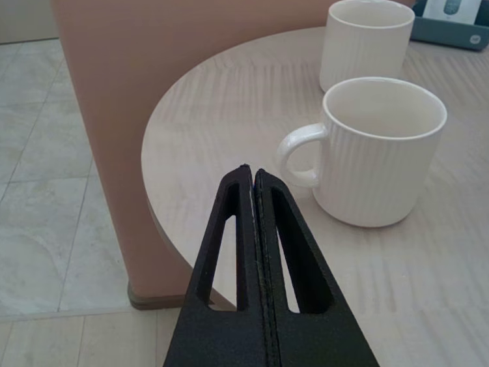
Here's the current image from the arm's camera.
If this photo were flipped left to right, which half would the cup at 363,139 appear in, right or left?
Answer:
left
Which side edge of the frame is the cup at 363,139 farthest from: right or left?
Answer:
left
